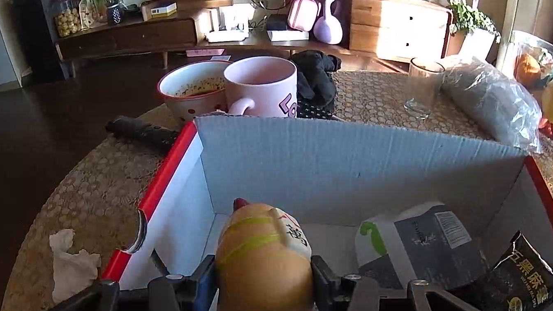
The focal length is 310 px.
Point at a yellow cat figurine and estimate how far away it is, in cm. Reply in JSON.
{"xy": [262, 268], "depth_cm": 11.9}
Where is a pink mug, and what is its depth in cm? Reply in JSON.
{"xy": [262, 87], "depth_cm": 29.7}
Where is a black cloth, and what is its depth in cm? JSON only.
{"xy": [315, 74], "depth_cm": 41.8}
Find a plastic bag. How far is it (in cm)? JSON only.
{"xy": [496, 104], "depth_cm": 33.6}
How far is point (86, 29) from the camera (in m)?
1.660
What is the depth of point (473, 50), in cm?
120.1
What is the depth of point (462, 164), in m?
0.202
